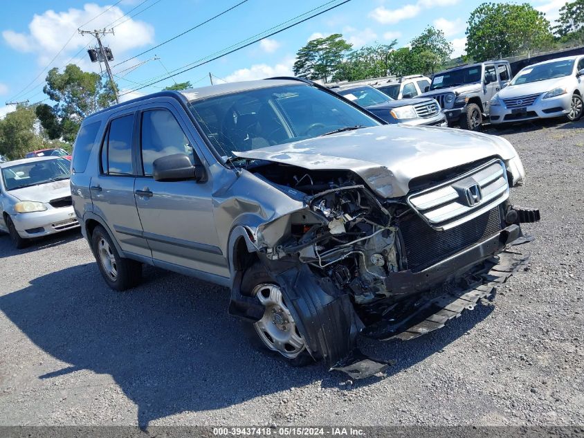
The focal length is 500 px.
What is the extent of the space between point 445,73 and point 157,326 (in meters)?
13.9

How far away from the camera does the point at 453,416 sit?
2769mm

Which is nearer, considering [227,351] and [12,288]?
[227,351]

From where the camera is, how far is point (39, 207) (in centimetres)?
1000

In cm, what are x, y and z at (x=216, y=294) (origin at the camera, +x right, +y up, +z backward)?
(-81, -81, -538)

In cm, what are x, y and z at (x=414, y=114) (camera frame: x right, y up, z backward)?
(275, 235, -1122)

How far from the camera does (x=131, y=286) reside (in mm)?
6134

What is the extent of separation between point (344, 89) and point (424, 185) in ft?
34.9

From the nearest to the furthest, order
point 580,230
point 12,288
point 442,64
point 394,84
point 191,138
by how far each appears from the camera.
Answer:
point 191,138, point 580,230, point 12,288, point 394,84, point 442,64

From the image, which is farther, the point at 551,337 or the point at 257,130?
the point at 257,130

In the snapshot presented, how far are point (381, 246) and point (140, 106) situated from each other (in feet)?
9.65

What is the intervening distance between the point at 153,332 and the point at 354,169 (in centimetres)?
279

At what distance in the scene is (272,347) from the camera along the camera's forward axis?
3.64 metres

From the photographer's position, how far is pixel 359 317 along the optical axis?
3379 mm

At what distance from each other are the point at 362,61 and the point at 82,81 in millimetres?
27247

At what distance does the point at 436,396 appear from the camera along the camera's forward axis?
117 inches

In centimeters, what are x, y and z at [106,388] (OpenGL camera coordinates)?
(-143, -130, -383)

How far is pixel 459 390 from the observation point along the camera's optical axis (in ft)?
9.82

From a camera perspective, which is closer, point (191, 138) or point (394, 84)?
point (191, 138)

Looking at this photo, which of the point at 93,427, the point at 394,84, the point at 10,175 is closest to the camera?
the point at 93,427

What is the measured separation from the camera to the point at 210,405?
3.32 m

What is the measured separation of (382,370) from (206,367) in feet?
4.65

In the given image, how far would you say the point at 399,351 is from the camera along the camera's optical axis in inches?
141
